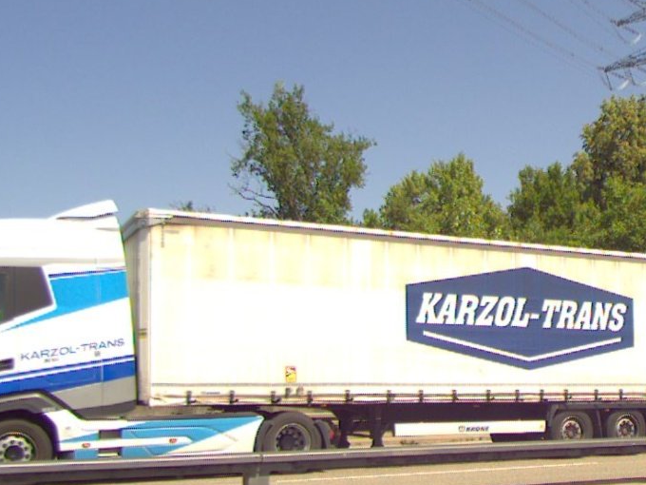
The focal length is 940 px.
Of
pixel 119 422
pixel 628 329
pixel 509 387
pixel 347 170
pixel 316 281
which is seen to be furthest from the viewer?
pixel 347 170

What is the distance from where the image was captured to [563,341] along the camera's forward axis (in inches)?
679

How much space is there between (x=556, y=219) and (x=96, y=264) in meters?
31.1

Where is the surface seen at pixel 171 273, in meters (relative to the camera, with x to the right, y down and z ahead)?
(-2.24, 0.48, 14.96)

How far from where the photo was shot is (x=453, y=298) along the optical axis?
651 inches

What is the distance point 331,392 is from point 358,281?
6.12 feet

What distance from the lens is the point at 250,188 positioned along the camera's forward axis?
49.6 meters

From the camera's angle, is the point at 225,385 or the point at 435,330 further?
the point at 435,330

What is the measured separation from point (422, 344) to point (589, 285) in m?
3.82

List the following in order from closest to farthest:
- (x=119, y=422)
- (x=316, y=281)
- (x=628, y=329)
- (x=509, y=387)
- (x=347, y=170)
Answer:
(x=119, y=422) < (x=316, y=281) < (x=509, y=387) < (x=628, y=329) < (x=347, y=170)

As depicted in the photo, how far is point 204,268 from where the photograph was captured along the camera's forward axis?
15123 millimetres

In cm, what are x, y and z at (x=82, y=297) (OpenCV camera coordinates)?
(-337, 79, 1428)

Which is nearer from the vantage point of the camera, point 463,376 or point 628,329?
point 463,376

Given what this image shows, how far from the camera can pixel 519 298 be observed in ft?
55.9

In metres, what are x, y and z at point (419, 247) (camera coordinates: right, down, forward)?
(1.69, 0.08, 16.44)

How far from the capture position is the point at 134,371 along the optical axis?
47.8 feet

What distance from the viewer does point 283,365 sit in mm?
15293

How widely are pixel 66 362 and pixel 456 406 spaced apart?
6507 mm

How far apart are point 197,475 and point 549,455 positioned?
241 inches

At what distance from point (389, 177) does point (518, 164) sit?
1188 cm

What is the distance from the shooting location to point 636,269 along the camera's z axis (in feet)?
59.5

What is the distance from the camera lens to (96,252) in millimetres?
14678

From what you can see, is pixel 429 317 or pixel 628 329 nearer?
pixel 429 317
